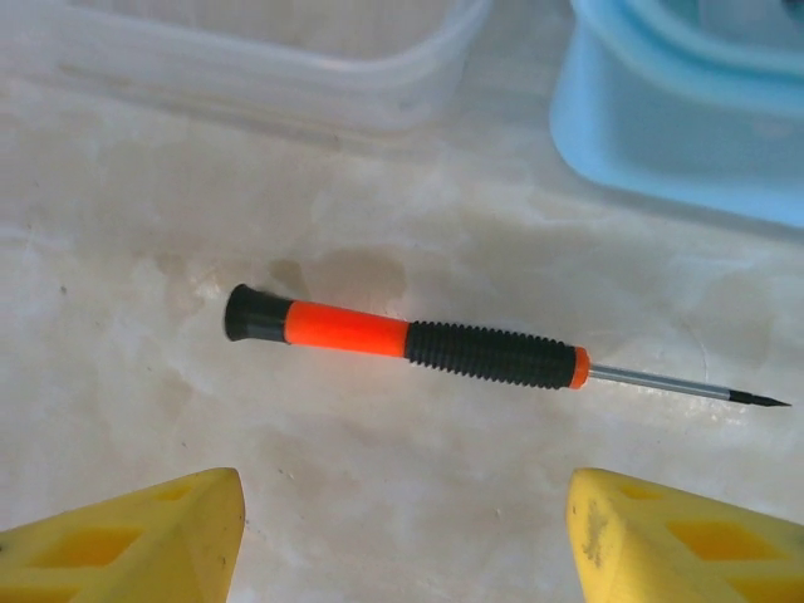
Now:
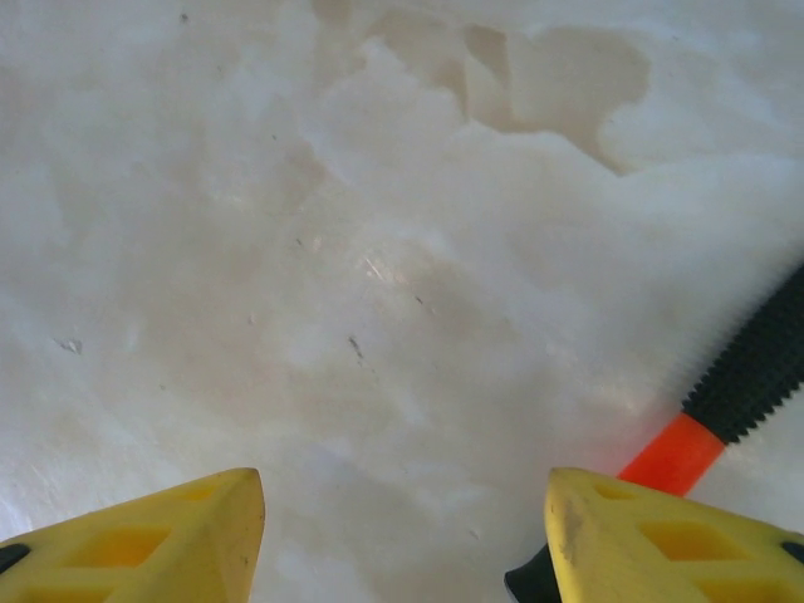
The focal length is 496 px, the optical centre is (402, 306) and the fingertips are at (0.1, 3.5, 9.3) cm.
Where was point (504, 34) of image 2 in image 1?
[298, 264]
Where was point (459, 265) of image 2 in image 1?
[301, 437]
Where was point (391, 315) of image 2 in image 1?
[261, 485]
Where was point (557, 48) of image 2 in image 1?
[337, 266]
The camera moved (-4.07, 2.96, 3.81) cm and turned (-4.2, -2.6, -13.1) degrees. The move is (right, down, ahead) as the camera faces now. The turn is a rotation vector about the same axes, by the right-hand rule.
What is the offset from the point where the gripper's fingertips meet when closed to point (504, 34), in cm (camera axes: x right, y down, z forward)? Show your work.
Match in image 1: (298, 264)
Lens distortion: small
With the camera's turn undone = (298, 264) rotated by (4.2, 2.6, 13.1) degrees = (336, 208)
Disparity in y = 208 - 34 = 174 px
Pixels from centre = 208 - 306 = -98 px
Depth = (focal length * move down - pixels from centre * move ahead) / disparity = (496 * 2.96 - (-98) * 3.81) / 174 = (1468.16 - (-373.38)) / 174 = 1841.54 / 174 = 10.6 cm
Right of the camera = (x - centre x) * depth / focal length = (504 - 402) * 10.6 / 496 = 2.2 cm
Down from the camera = (y - centre y) * depth / focal length = (34 - 306) * 10.6 / 496 = -5.8 cm
From the fingertips = (right, down, depth) - fingertips = (2.2, -5.8, 10.6) - (0.1, 3.5, 9.3) = (2.1, -9.3, 1.3) cm
Between the fingers? no
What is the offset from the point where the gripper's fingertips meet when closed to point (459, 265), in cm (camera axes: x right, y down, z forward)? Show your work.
Match in image 1: (301, 437)
Lens distortion: small
With the camera's turn undone = (301, 437) rotated by (4.2, 2.6, 13.1) degrees = (303, 375)
Disparity in x = 303 - 459 = -156 px
Pixels from centre = 303 - 402 = -99 px
Depth = (focal length * move right - pixels from centre * move ahead) / disparity = (496 * (-4.07) - (-99) * 3.81) / (-156) = (-2018.72 - (-377.19)) / (-156) = -1641.53 / (-156) = 10.5 cm
Right of the camera = (x - centre x) * depth / focal length = (459 - 402) * 10.5 / 496 = 1.2 cm
Down from the camera = (y - centre y) * depth / focal length = (265 - 306) * 10.5 / 496 = -0.9 cm
From the fingertips = (right, down, depth) - fingertips = (1.2, -0.9, 10.5) - (0.1, 3.5, 9.3) = (1.1, -4.4, 1.2) cm
Between the fingers? no
